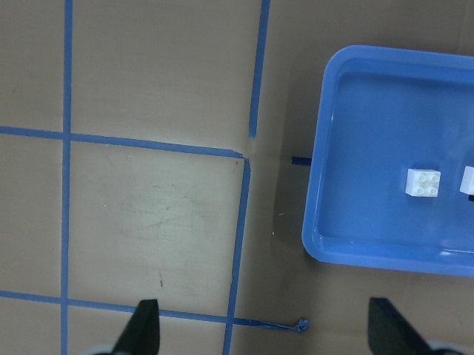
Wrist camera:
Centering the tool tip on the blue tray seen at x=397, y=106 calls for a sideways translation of 187 mm to the right.
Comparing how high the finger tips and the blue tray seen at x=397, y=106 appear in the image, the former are lower.
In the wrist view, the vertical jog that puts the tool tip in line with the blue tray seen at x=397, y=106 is 119 mm up.
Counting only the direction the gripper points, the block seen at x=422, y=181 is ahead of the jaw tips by 269 mm.
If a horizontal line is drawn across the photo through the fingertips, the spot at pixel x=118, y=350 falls below it.
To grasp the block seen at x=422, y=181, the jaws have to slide right.
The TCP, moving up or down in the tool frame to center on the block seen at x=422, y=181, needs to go 26 mm up.
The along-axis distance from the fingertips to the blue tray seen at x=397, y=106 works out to 283 mm.
